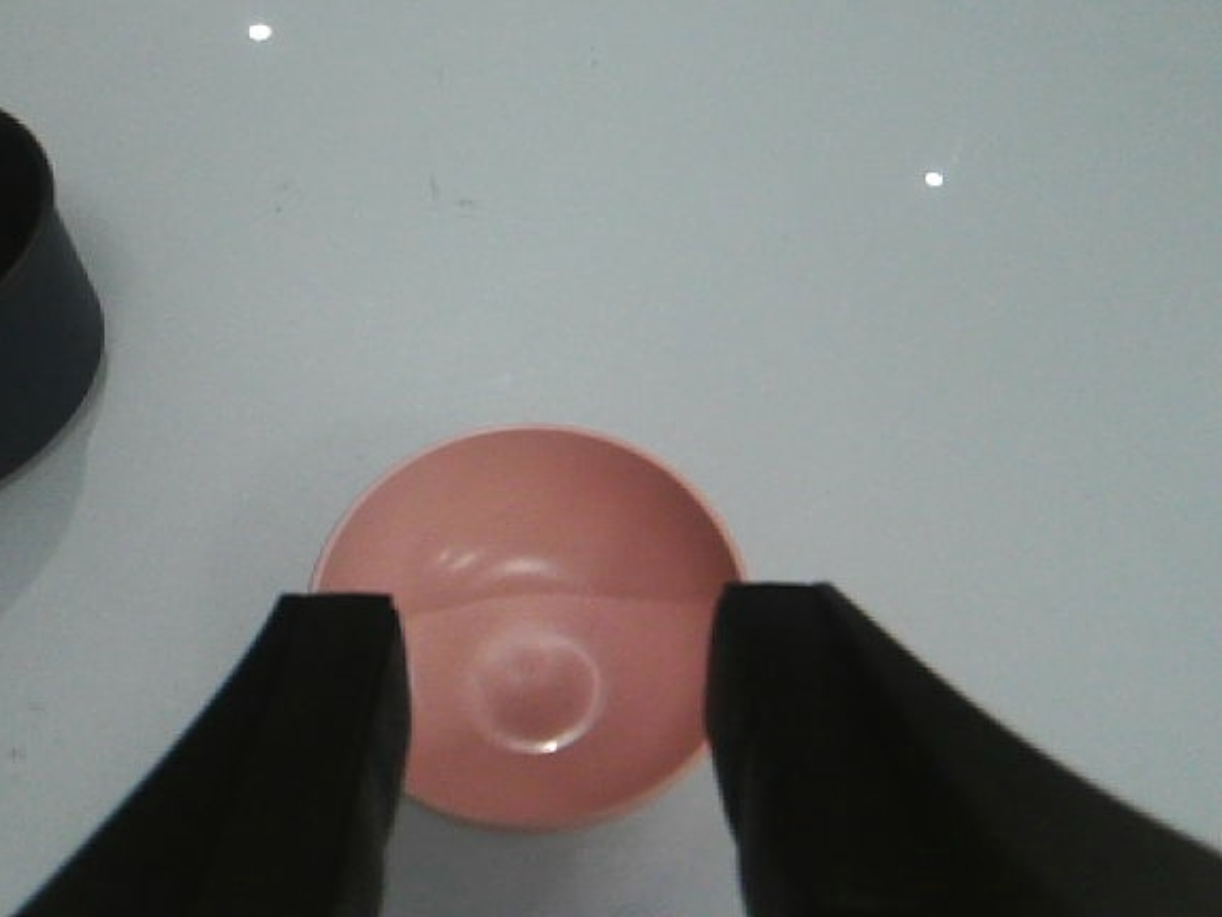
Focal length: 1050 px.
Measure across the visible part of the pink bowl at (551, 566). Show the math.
Actual span ≈ 12.8 cm
Edges: (464, 438), (634, 805)
Apparent span = √((634 − 464)² + (805 − 438)²) = 404 px
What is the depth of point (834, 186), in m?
0.540
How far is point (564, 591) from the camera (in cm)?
37.4
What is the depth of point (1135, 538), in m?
0.405
